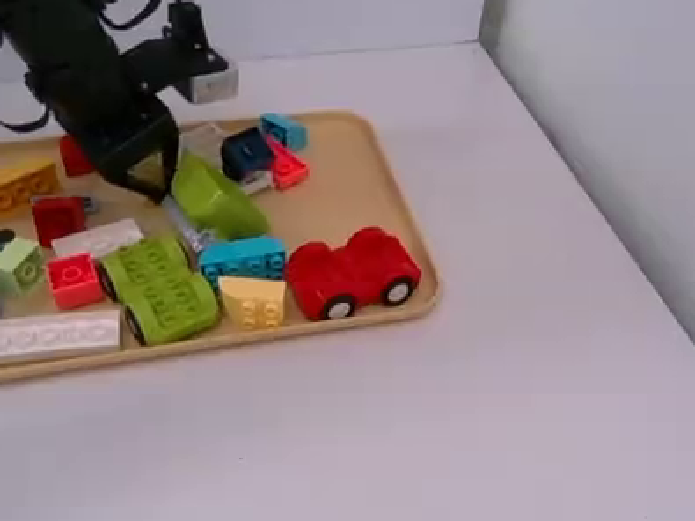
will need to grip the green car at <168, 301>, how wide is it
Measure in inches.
I'd say 2.2in.

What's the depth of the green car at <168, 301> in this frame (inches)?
Approximately 18.9in.

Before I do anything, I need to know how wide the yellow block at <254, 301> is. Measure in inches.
Just about 1.7in.

